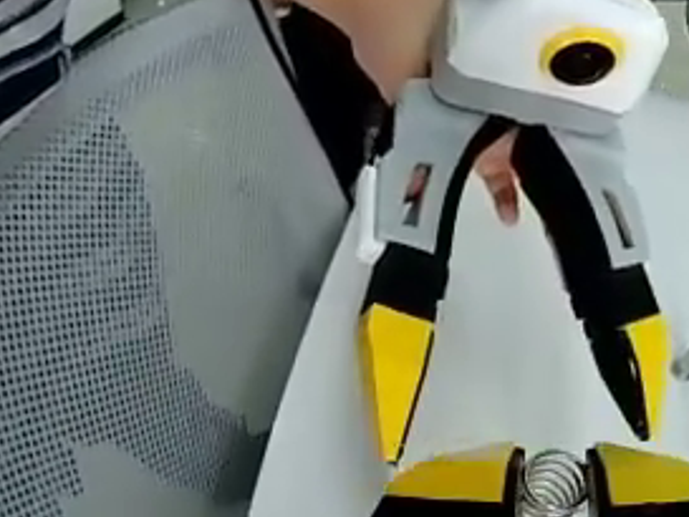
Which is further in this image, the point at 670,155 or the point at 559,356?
the point at 670,155

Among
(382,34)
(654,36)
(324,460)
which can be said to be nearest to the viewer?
(654,36)

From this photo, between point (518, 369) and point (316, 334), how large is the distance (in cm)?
12.3

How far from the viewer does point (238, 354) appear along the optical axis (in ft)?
1.00

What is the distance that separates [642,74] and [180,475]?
0.911ft

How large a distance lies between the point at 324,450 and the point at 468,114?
0.600 ft

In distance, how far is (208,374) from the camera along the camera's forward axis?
28.3cm

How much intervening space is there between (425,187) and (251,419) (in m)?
0.20

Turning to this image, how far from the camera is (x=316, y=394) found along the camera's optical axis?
29.4 cm

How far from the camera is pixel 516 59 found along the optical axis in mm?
158

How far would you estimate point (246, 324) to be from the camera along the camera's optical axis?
1.019ft

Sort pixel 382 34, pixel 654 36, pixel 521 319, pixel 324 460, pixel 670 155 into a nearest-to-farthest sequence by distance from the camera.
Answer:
1. pixel 654 36
2. pixel 382 34
3. pixel 324 460
4. pixel 521 319
5. pixel 670 155

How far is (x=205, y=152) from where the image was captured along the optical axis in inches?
11.10

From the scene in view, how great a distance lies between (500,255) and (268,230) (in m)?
0.16

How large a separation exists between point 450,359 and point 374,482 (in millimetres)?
91

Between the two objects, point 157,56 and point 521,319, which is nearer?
point 157,56

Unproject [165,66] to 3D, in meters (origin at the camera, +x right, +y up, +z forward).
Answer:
(-0.098, 0.092, 0.252)

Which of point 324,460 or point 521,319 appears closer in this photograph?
point 324,460

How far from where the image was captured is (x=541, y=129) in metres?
0.19

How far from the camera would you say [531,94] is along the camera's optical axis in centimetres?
17.1

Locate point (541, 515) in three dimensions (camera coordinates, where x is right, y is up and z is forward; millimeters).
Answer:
(42, -62, 110)

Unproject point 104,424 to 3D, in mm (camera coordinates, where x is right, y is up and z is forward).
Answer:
(-119, -74, 226)

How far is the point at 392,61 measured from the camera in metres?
0.22
